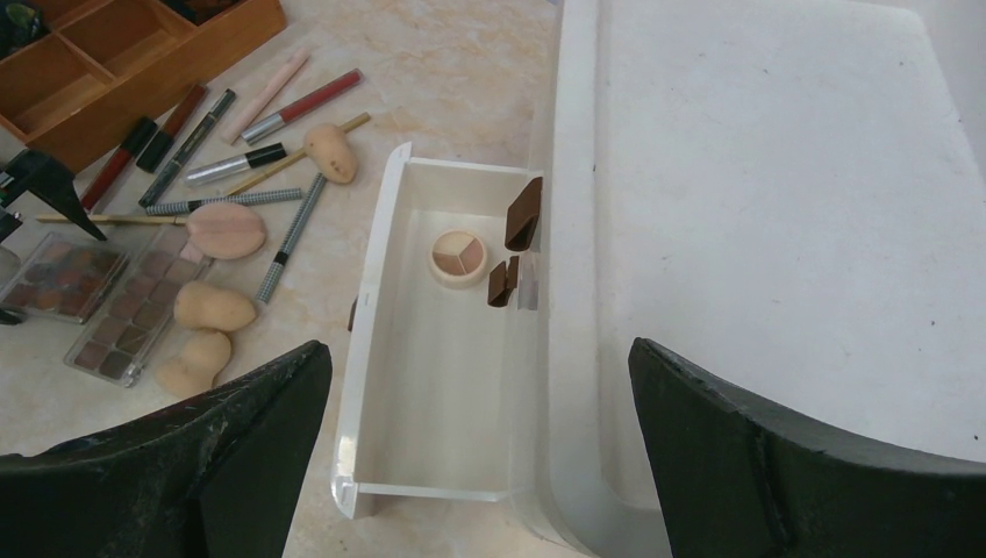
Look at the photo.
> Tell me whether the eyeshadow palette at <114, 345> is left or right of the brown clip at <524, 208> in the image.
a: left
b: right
a
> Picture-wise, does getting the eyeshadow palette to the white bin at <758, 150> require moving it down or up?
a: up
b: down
a
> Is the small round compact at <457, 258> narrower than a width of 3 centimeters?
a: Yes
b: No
b
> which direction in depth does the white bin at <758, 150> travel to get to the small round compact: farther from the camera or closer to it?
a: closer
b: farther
b
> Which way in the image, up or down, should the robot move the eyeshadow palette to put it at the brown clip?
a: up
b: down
a
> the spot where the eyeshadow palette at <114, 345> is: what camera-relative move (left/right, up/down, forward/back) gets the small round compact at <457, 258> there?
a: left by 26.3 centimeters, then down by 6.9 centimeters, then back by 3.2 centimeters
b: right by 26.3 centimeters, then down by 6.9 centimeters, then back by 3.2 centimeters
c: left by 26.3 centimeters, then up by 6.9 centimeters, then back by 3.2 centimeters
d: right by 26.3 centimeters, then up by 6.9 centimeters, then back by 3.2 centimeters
a
